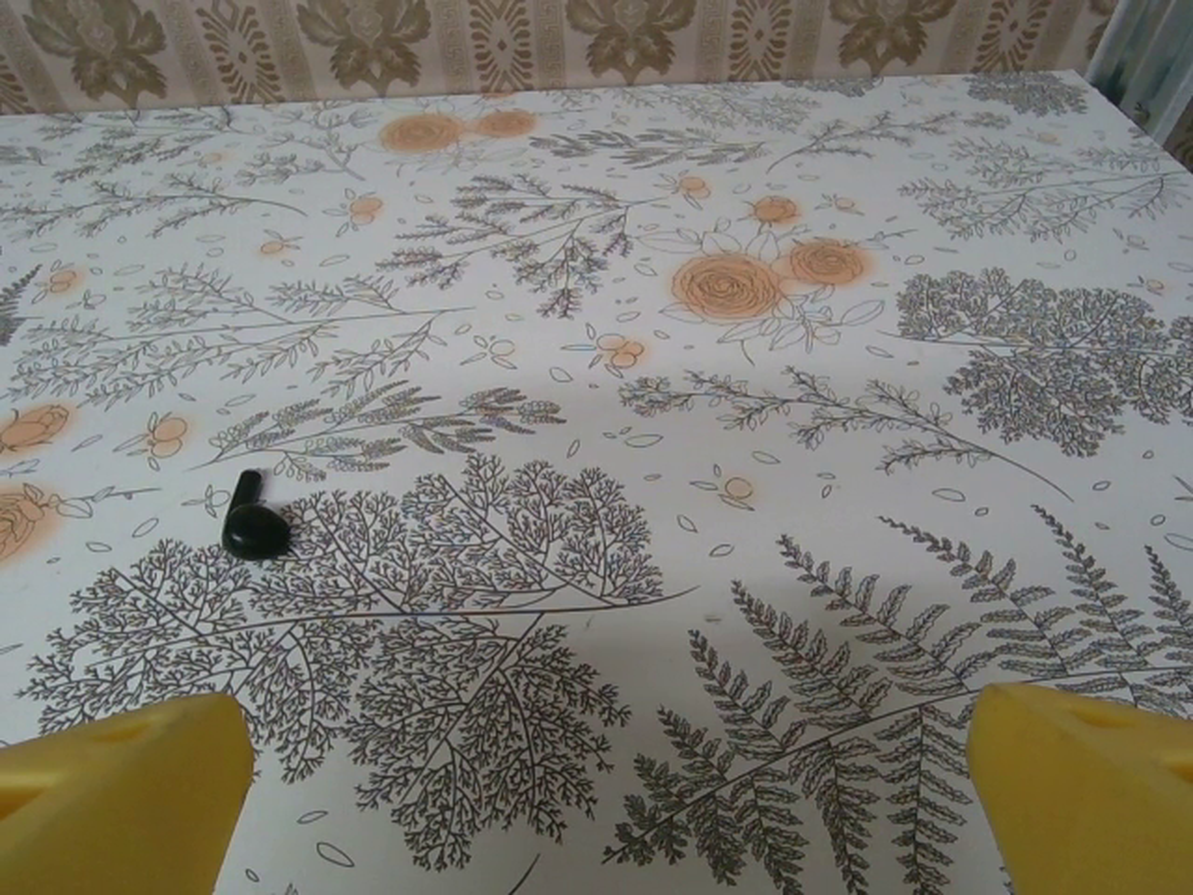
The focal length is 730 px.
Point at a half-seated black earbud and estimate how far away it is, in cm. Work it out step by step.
Position in the image: (254, 530)
Opposite edges: (229, 510), (287, 524)
Size in the image = sqrt((287 - 229)**2 + (524 - 510)**2) = 60 px
Actual size ~ 1.5 cm
Depth = focal length * actual size / size in the image = 730 * 1.5 / 60 = 18.2 cm
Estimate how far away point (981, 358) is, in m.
0.240
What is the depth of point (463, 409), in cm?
23.0
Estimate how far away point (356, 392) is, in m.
0.236
